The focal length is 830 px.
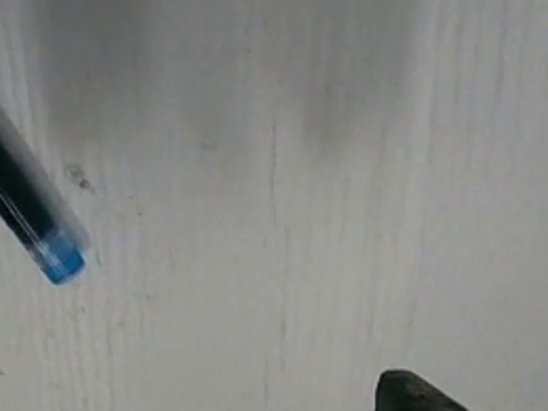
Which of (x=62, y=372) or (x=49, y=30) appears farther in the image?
(x=62, y=372)

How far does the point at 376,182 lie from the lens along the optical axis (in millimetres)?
186

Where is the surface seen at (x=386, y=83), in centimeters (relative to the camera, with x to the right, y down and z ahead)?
(2.3, -2.5, 17.4)

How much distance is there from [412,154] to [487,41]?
28 mm

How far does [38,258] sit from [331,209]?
0.067 m

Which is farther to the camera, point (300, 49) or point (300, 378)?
point (300, 378)

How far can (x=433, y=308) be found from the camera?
0.205 metres

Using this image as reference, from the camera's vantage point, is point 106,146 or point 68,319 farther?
point 68,319

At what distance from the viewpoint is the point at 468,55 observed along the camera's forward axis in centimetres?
17.3

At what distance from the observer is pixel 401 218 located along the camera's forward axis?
191 mm

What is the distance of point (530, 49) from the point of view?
6.79 inches

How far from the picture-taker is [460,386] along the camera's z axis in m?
0.218

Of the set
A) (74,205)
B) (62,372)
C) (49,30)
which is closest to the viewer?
(49,30)

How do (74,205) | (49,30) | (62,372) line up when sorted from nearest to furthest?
1. (49,30)
2. (74,205)
3. (62,372)

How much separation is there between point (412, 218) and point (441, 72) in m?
0.034

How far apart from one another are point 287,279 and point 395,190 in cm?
3.3

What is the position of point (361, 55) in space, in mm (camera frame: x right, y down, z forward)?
(17, -30, 171)

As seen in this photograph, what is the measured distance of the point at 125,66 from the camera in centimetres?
16.9

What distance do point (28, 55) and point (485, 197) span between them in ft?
0.338

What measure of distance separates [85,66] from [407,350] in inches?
4.18

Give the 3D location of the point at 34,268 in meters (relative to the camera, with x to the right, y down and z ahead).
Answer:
(-0.057, 0.015, 0.193)

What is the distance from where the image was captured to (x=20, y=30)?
0.164 m

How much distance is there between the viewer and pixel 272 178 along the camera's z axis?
7.25 inches
